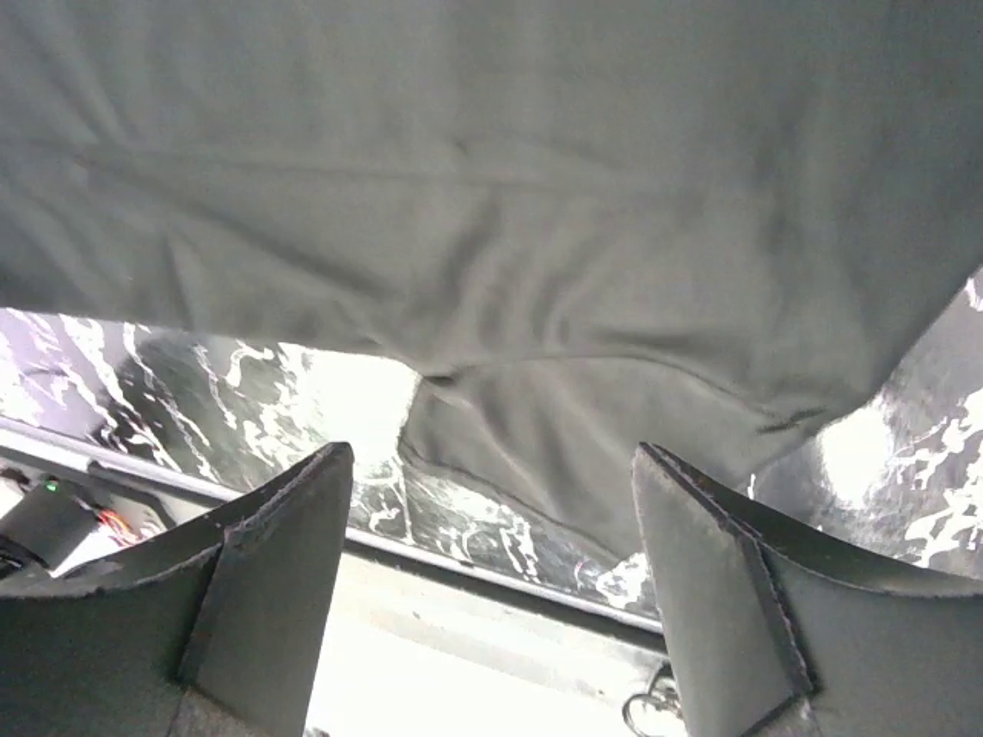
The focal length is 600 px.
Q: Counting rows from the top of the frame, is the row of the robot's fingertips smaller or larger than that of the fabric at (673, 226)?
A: Larger
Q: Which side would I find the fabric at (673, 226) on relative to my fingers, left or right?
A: Right
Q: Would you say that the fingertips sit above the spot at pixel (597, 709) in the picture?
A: Yes
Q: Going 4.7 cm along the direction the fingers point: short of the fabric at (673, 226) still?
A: Yes
